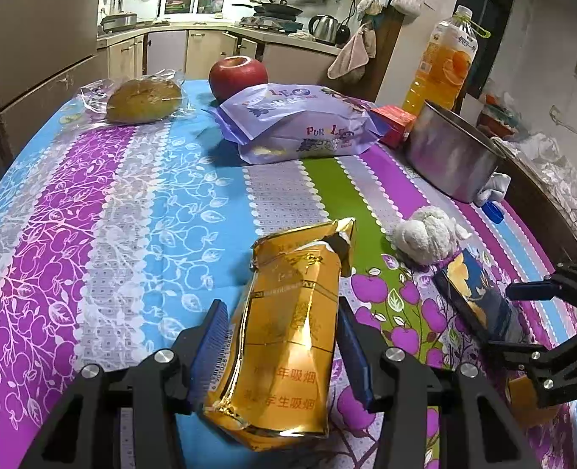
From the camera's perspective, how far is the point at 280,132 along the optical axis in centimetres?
21.5

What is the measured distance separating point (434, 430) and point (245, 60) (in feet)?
1.381

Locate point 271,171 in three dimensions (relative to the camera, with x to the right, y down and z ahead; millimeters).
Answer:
(-15, -55, 225)

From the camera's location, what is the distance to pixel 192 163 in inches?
8.26

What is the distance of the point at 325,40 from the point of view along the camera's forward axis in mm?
1275

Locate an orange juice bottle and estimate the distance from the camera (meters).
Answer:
[443,61], 0.323 meters

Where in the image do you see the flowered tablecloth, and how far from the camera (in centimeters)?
(108,226), 14.6 centimeters

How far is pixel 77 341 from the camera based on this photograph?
0.093 meters

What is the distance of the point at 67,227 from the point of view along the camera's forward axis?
0.445ft

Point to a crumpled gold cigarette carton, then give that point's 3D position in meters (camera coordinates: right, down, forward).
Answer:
[290, 336], at (0.001, 0.036, 0.087)

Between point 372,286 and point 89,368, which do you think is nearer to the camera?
point 89,368

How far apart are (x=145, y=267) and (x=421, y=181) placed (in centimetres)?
31.1

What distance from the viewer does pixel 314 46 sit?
1.163 meters

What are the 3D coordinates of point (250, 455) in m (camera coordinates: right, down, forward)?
(-0.016, 0.097, 0.083)

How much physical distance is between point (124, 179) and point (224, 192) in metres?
0.088

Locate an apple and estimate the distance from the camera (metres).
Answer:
[238, 76], 0.279 metres

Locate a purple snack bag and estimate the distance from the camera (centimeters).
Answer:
(299, 129), 21.9 centimeters

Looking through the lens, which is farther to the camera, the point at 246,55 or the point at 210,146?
the point at 246,55

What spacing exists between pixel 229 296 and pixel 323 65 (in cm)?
151.6

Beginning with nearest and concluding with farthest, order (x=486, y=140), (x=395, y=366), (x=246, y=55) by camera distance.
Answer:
(x=395, y=366)
(x=486, y=140)
(x=246, y=55)

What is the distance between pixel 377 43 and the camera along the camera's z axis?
103.8 centimetres

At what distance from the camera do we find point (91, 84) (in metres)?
0.242
